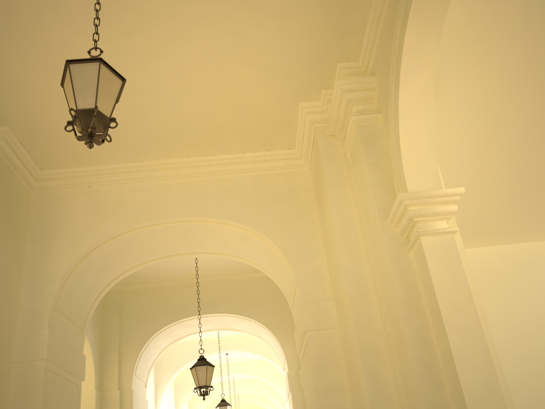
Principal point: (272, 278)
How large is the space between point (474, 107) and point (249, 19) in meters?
3.95

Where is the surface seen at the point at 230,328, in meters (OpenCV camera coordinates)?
(-1.13, 1.32, 12.44)

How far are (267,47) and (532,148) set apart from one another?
554 centimetres

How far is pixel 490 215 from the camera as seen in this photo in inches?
421

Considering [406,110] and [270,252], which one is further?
[270,252]

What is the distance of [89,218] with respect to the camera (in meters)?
7.25

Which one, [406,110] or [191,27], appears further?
[191,27]

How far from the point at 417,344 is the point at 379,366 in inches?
31.3

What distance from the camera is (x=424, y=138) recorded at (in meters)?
4.98

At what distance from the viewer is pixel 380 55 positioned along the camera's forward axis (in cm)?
560

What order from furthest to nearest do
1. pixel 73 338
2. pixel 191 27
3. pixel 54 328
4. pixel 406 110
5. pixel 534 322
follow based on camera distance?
pixel 534 322, pixel 73 338, pixel 54 328, pixel 191 27, pixel 406 110

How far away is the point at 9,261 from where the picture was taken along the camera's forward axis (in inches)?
256

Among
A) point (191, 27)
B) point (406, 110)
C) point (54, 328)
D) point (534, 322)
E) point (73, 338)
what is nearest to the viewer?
point (406, 110)

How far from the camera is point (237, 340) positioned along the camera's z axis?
16532 mm

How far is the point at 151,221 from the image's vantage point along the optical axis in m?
7.26

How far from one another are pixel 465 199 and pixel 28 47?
328 inches

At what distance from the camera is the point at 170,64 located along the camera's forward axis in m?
5.83

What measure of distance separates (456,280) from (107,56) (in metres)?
4.76

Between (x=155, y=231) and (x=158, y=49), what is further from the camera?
(x=155, y=231)

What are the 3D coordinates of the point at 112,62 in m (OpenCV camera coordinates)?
(-1.96, -2.65, 5.70)

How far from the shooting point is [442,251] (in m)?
4.70

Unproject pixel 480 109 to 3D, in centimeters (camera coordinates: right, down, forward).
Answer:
(330, -268, 739)

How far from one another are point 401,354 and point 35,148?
592cm
